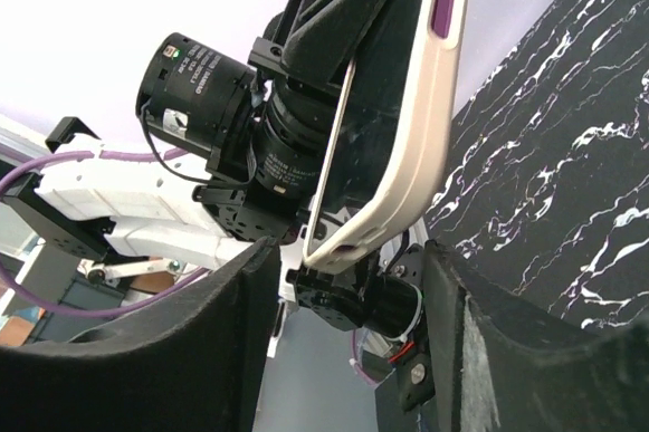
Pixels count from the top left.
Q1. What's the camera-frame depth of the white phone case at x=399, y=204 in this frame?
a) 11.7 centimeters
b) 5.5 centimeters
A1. a) 11.7 centimeters

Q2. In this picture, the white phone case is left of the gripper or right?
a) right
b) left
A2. a) right

